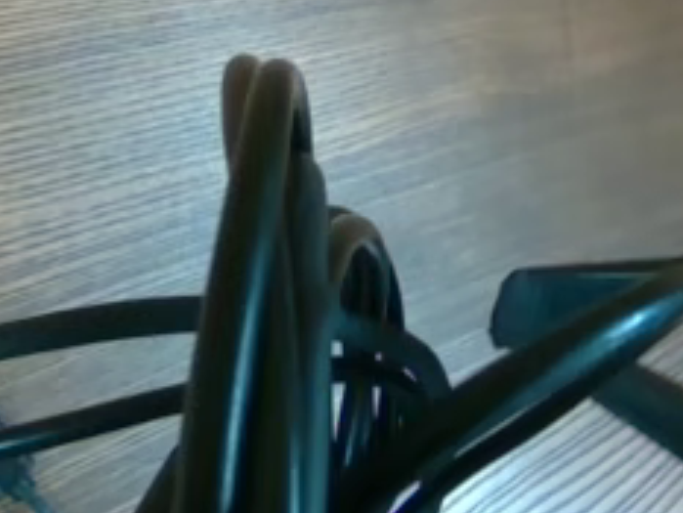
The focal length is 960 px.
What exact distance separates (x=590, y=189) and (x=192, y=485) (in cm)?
40.1

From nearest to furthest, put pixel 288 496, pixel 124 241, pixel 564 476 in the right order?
pixel 288 496, pixel 124 241, pixel 564 476

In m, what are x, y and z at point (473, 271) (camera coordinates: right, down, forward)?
(0.052, 0.005, 0.396)

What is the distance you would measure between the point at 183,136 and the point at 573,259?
0.216m

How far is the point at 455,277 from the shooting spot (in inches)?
15.30

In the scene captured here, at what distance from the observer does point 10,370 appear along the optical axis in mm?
261

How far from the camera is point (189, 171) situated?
0.300 meters

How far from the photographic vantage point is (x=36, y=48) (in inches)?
10.31

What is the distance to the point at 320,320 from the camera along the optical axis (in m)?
0.081

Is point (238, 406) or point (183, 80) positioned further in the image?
point (183, 80)

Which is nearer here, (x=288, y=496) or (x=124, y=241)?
(x=288, y=496)

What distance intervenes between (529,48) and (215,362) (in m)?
0.367

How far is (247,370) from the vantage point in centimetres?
7.5

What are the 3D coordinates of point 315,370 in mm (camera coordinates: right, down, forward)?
(-2, 9, 78)

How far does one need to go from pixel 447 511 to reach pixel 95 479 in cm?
15.9

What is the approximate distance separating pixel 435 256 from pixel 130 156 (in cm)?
14.1

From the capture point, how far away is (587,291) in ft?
0.649

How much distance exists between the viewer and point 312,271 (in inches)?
3.29

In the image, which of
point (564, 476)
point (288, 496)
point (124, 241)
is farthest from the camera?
point (564, 476)

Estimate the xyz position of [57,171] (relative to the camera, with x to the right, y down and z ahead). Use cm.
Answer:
(-8.3, -2.4, 26.8)

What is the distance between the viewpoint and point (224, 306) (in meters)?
0.077

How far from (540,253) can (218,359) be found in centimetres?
36.4

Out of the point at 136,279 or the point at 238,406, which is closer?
the point at 238,406
